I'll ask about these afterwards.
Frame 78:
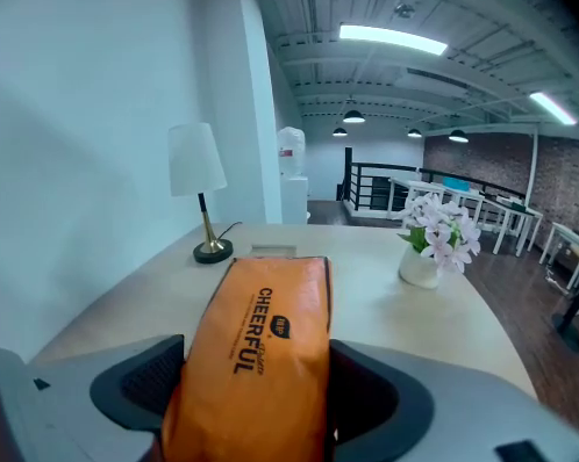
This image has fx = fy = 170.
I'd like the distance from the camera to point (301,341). About 85 mm
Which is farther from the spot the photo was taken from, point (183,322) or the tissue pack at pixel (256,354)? Point (183,322)
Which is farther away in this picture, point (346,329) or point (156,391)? Point (346,329)
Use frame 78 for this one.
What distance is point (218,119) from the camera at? About 880 mm
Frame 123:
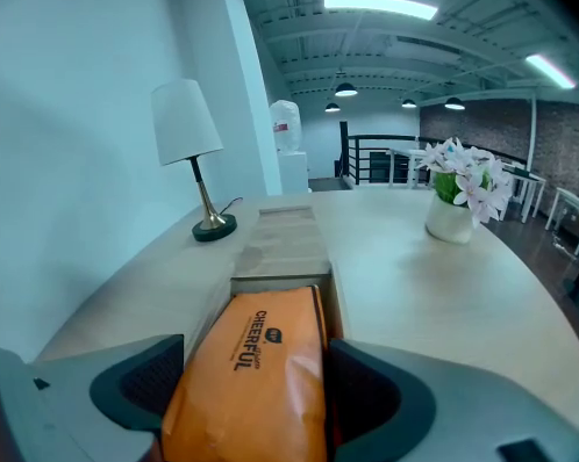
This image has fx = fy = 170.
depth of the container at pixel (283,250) About 221 mm
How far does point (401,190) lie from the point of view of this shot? About 622 mm
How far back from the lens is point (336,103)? About 4557 mm
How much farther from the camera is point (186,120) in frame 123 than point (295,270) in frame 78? 182 mm
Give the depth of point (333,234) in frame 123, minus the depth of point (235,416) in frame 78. 331 mm
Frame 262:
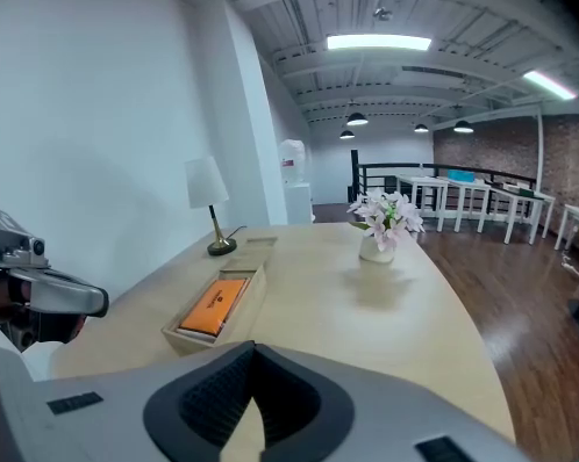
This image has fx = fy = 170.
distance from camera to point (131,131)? About 491 mm
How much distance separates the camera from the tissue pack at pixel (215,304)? About 276 mm
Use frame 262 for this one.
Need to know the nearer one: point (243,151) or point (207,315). Point (207,315)
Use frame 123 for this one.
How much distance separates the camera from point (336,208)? About 519 mm
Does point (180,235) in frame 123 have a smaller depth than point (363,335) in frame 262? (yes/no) No
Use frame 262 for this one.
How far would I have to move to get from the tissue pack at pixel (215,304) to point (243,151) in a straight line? About 1096 mm
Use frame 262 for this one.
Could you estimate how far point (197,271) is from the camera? About 558 mm
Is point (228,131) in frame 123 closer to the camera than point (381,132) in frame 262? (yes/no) Yes
